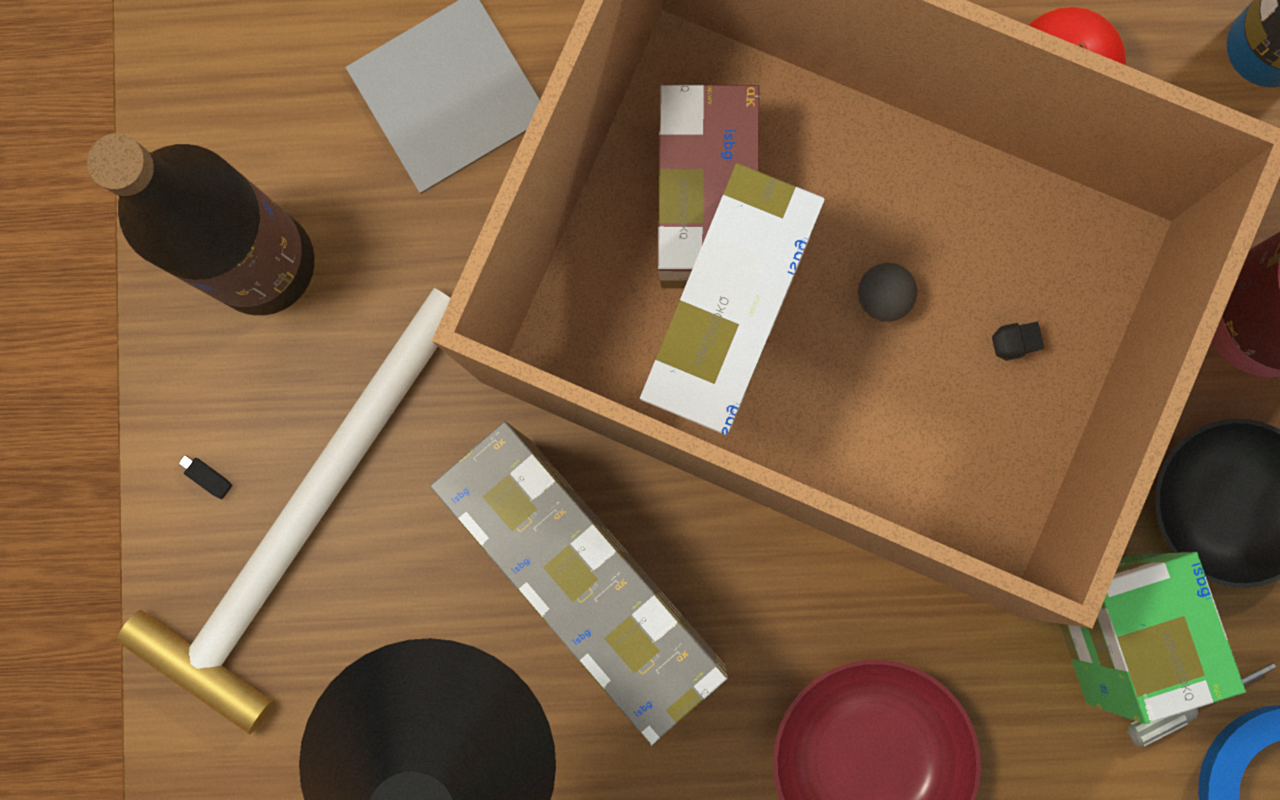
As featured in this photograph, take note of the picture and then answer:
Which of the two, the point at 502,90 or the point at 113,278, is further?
the point at 113,278

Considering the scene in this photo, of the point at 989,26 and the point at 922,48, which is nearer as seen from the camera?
the point at 989,26

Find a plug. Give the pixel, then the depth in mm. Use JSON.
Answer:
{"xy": [1017, 340], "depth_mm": 1170}

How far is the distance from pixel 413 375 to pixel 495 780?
42.5 cm

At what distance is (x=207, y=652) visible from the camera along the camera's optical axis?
116.7cm

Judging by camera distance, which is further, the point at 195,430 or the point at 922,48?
the point at 195,430

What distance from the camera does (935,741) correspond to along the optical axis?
1.160 meters

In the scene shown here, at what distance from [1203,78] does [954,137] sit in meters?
0.177

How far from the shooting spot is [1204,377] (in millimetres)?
1184

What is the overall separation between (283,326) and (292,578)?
0.175 metres

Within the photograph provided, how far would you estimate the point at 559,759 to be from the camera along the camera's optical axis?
3.858 feet

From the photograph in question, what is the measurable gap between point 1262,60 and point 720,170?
373 millimetres

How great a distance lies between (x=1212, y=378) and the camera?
3.885ft

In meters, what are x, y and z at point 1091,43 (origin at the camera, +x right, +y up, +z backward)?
(0.296, 0.234, -1.140)

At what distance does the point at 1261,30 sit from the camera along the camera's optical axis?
3.729 ft

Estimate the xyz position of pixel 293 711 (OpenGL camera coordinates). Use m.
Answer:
(-0.236, -0.212, -1.186)

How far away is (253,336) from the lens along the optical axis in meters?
1.212

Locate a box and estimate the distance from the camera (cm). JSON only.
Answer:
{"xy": [581, 581], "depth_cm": 103.0}

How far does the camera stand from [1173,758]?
1.161 m
